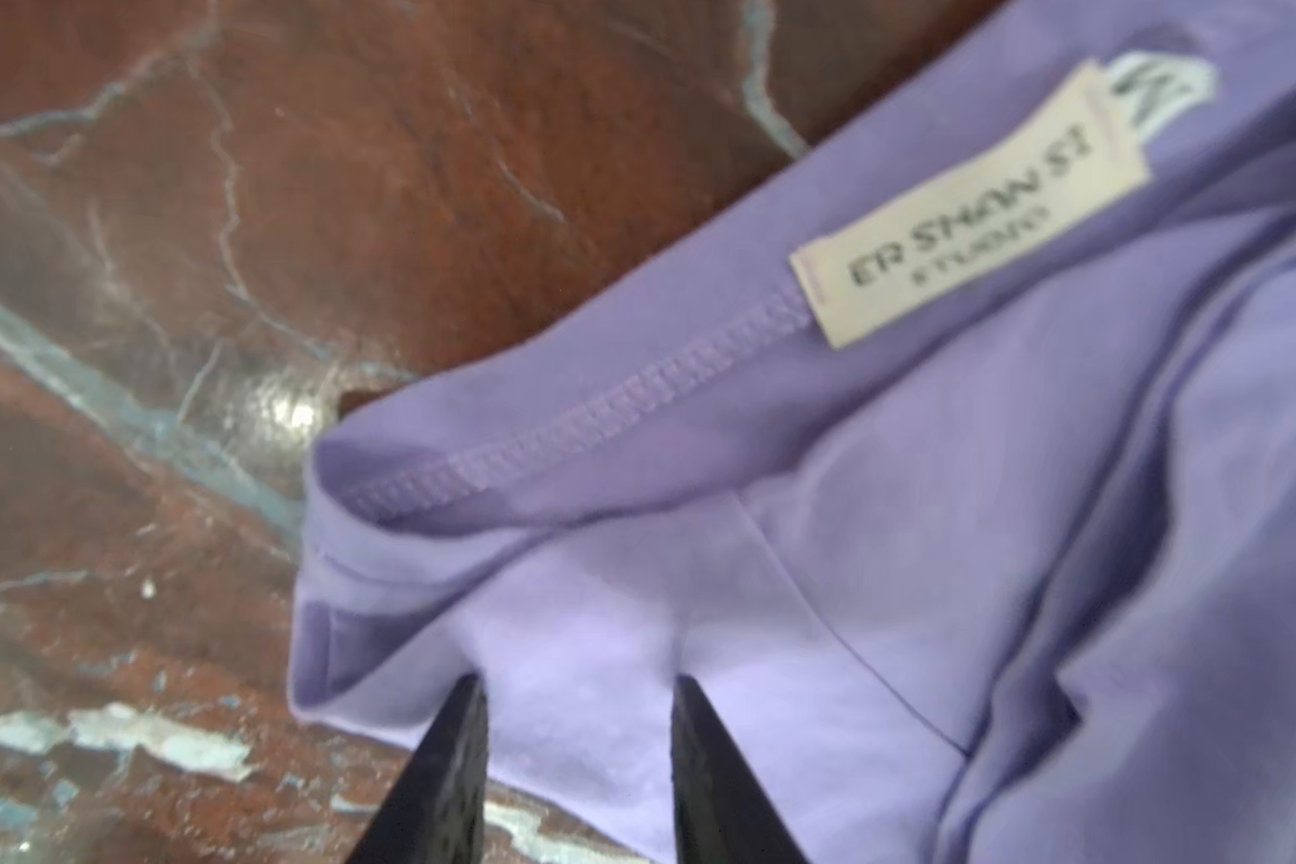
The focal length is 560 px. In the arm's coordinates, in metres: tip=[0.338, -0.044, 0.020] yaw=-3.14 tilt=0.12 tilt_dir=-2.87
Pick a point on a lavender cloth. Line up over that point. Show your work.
Lavender cloth: pixel (991, 547)
Where the gripper would land: (569, 690)
Offset right in the picture ≈ 0.071 m
Offset up in the picture ≈ 0.025 m
Picture right, in the arm's axes = (cos(yaw), sin(yaw)) = (cos(-3.14), sin(-3.14)) = (-1.000, -0.002)
Picture up, in the arm's axes = (-sin(yaw), cos(yaw)) = (0.002, -1.000)
Move = offset right × picture right + offset up × picture up = 0.071 × (-1.000, -0.002) + 0.025 × (0.002, -1.000) = (-0.071, -0.025) m
New position = tip + move = (0.338, -0.044) + (-0.071, -0.025) = (0.267, -0.069) m
Distance to move = √((-0.071)² + (-0.025)²) = 0.075 m
Lined up already (within 0.02 m)? 0.075 ≥ 0.02, so no
